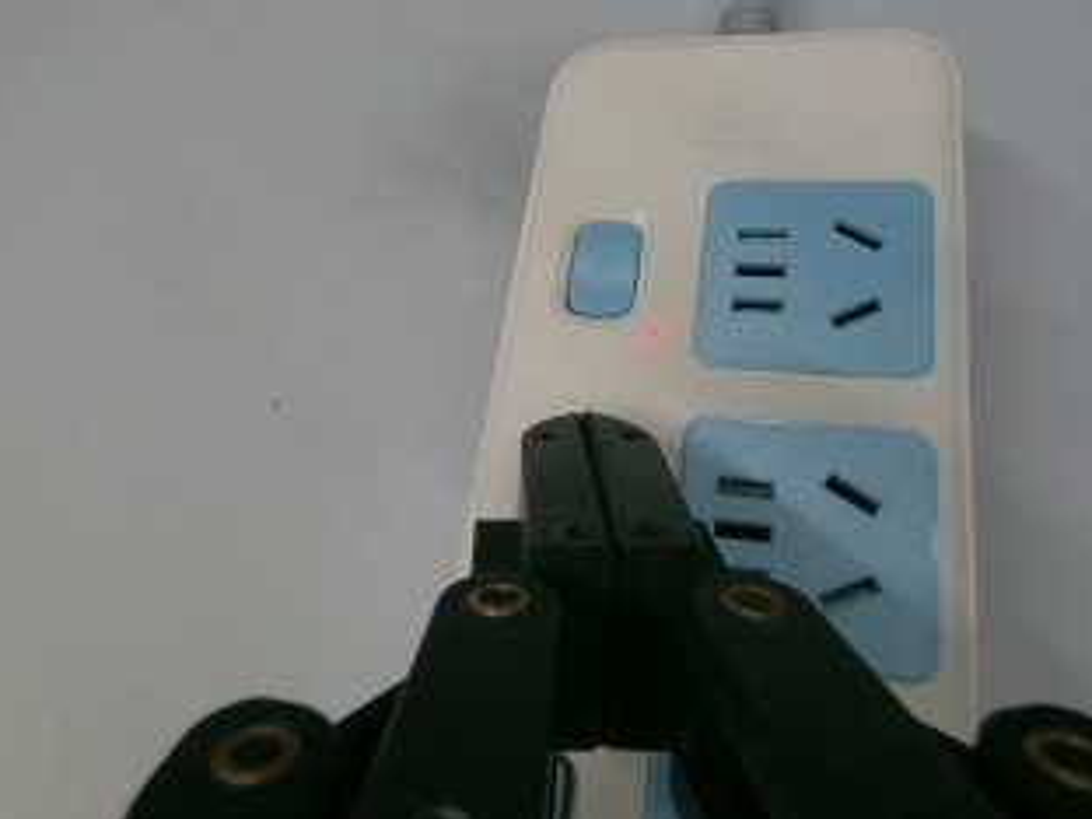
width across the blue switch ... 0.4 inches
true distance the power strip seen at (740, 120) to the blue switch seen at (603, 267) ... 1.4 inches
